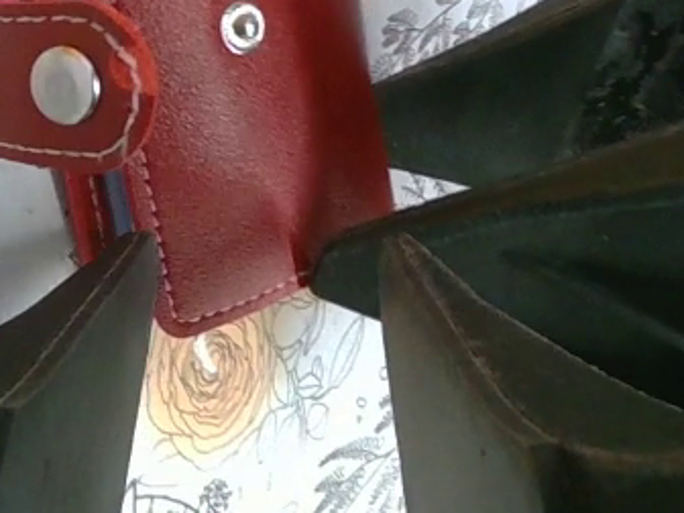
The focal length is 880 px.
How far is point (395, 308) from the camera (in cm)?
13.0
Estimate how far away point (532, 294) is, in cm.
15.5
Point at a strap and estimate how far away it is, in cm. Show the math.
Pixel: (49, 82)
Endpoints: (51, 1), (51, 167)
Size in pixels = 167 - 1 = 166 px
Real size ≈ 2.2 cm
Distance = focal length × real size / size in pixels = 880 × 2.2 / 166 = 11.7 cm
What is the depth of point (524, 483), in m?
0.065
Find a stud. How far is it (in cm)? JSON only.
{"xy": [243, 25], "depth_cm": 15.0}
